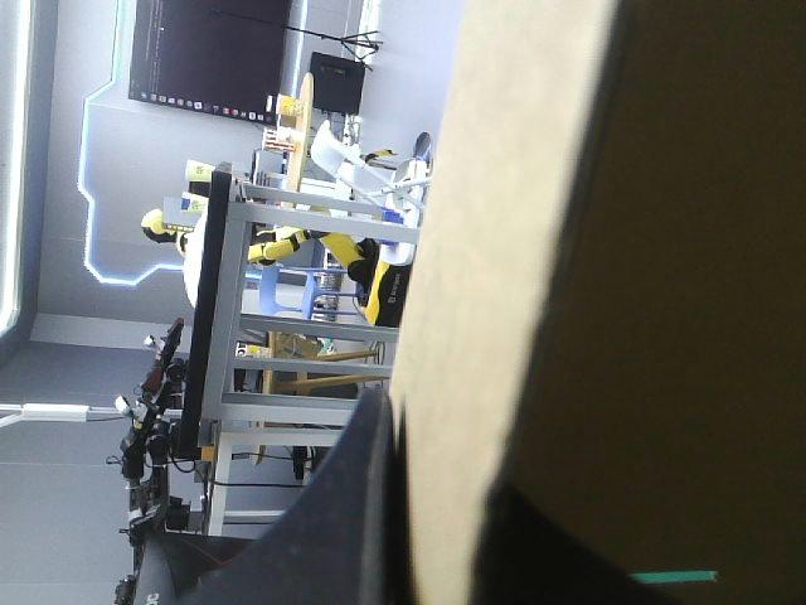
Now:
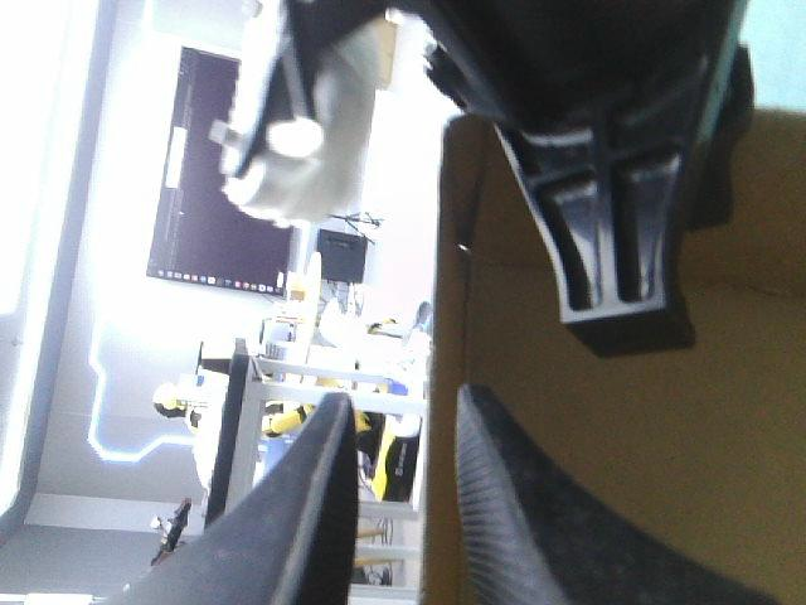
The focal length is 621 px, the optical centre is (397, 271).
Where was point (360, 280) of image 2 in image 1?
[356, 110]
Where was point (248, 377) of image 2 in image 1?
[231, 197]
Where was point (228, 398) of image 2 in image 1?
[209, 218]
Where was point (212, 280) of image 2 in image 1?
[199, 105]
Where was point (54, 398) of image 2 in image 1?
[45, 222]
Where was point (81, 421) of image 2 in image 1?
[75, 246]
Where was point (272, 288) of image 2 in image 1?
[263, 116]
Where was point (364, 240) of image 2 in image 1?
[361, 65]
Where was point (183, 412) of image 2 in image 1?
[172, 237]
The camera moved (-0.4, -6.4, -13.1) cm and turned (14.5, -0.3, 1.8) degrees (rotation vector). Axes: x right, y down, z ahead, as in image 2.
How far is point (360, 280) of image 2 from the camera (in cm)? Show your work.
Same point in image 1: (356, 110)
Lens distortion: small
With the camera's turn undone = (356, 110) rotated by (-14.5, 0.3, -1.8) degrees = (358, 272)
Shift in y = 272 - 280 = -8 px, too small to triangulate
Depth by eye ~ 606.9 cm
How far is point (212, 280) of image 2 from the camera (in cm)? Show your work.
Same point in image 1: (199, 105)
Lens distortion: small
With the camera's turn undone = (199, 105) rotated by (-14.5, 0.3, -1.8) degrees = (206, 272)
Shift in y = 272 - 280 = -8 px, too small to triangulate
Depth by eye ~ 601.0 cm
